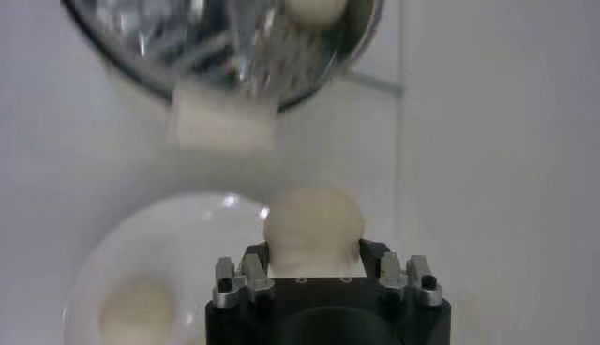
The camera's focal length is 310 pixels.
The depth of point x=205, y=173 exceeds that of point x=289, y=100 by 13.0 centimetres.
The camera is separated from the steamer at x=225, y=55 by 30.7 centimetres.
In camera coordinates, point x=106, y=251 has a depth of 35.9 centimetres.
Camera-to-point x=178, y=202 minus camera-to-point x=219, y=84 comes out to 9.1 centimetres.
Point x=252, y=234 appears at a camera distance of 44.0 centimetres.
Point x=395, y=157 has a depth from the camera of 56.6 centimetres.
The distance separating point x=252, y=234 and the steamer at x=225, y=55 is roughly 24.2 centimetres.
